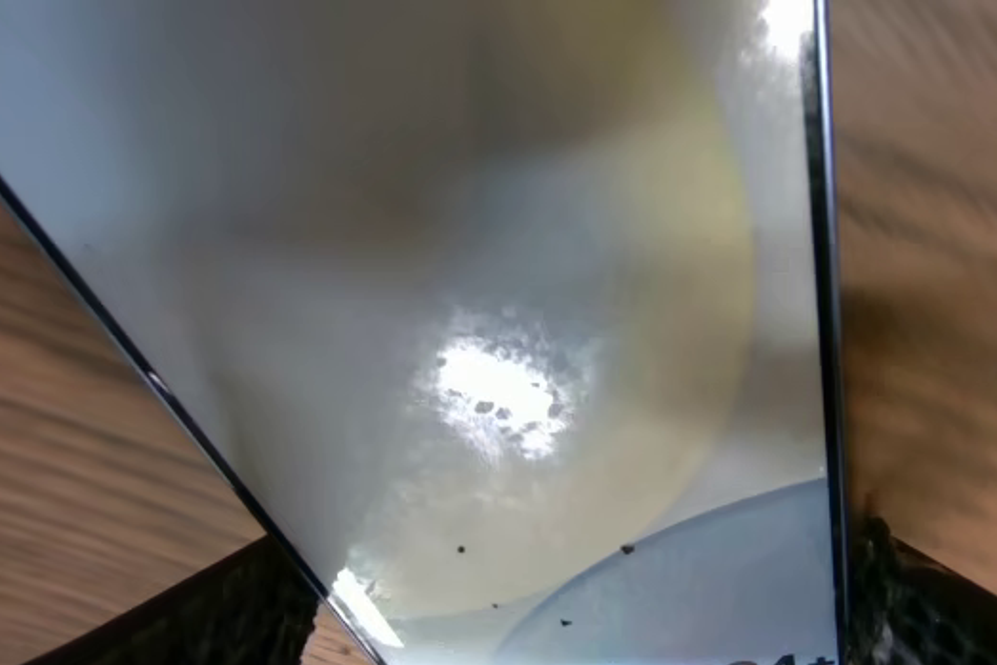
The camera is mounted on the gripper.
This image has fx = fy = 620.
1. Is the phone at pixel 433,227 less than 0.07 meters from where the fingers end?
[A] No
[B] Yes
[B]
